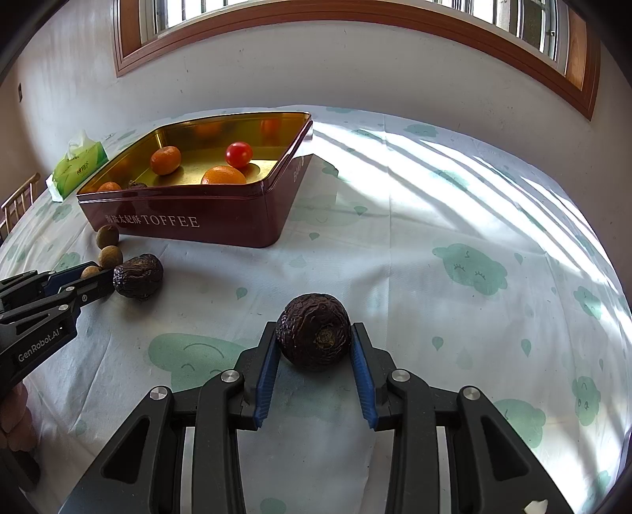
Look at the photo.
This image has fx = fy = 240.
Laying a cloth over one half of the frame, left or right, which half leaves the part of the cloth at (454, 189) uncovered?

left

Does the left side of the frame lie nearer to the cloth at (454, 189) than the right side does?

no

